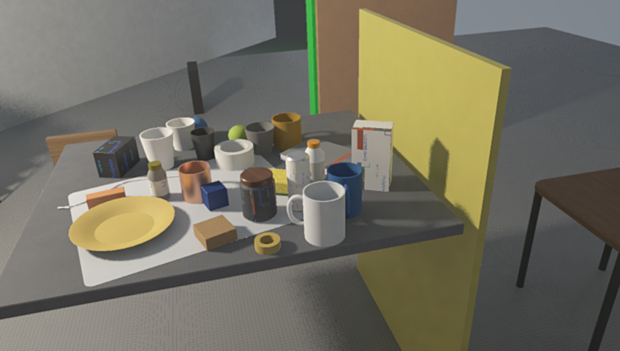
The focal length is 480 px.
(1) is the bottle located at [158, 180] nearer to camera compared to the cup located at [262, 138]
Reply YES or NO.
Solution: YES
(2) Which would the camera see as farther away: the point at [391, 10] or the mug located at [194, 180]?
Solution: the point at [391, 10]
(3) Depth of the point at [551, 295] from the viewer? In feet, please. Round it.
Solution: 6 ft
(4) distance camera the point at [247, 314]
In feet, please. Round it.
Solution: 6 ft
(5) Estimate the camera's range to the point at [228, 170]. In feet, please. Round it.
Solution: 4 ft
(6) What's the camera depth reading for the point at [352, 154]? In feet, please. Round it.
Solution: 4 ft
(7) What distance is the point at [100, 217] from the camera at? In feet, please. Round it.
Solution: 4 ft
(8) What is the depth value of the point at [243, 195]? In feet, please. Round it.
Solution: 3 ft
